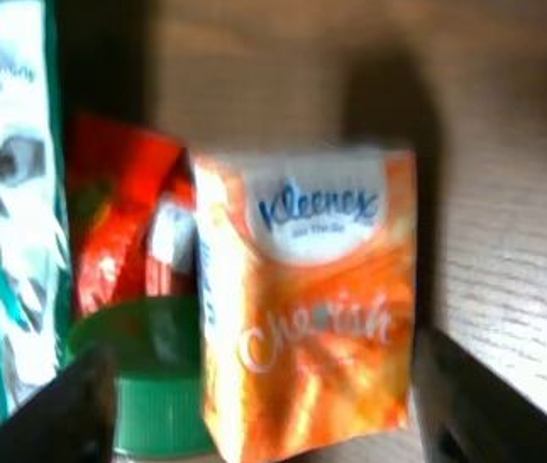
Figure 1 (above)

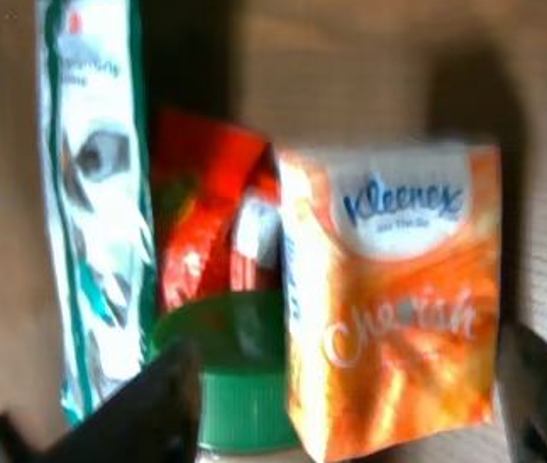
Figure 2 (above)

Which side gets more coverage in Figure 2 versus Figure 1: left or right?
Left
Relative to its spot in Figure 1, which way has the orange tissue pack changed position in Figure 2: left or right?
Right
